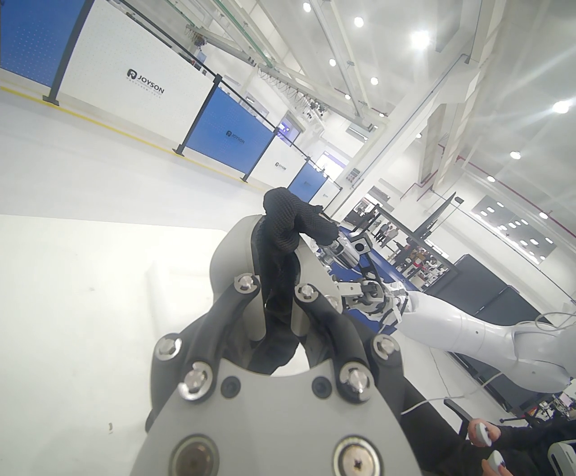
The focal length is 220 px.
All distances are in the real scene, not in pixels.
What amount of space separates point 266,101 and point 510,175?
5839 millimetres

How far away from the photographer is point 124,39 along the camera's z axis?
205.5 centimetres

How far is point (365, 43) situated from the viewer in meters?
3.663

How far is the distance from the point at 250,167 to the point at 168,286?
4.147 metres

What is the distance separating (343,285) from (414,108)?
14.620ft

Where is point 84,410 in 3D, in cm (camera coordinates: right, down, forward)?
(-22.7, 19.8, 22.5)

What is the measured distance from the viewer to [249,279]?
96mm

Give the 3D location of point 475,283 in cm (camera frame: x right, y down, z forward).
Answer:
(151.3, 34.2, 158.5)

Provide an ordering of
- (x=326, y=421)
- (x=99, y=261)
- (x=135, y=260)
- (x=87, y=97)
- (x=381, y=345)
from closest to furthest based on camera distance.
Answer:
(x=326, y=421), (x=381, y=345), (x=99, y=261), (x=135, y=260), (x=87, y=97)

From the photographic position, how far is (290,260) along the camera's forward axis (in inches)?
4.82

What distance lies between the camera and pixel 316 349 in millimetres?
87

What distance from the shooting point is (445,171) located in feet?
18.036

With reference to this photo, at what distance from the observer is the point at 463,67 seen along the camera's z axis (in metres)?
2.717

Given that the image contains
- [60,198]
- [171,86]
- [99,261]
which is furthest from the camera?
[171,86]

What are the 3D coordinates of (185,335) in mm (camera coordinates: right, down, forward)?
(-34, 34, 76)

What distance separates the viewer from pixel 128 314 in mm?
352

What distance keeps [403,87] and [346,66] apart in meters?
1.192

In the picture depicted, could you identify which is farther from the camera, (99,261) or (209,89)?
(209,89)

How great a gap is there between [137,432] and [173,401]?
30.2cm

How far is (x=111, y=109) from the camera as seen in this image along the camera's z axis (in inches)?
96.33

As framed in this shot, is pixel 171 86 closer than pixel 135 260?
No

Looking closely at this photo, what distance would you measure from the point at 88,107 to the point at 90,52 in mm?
597

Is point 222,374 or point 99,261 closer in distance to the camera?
point 222,374
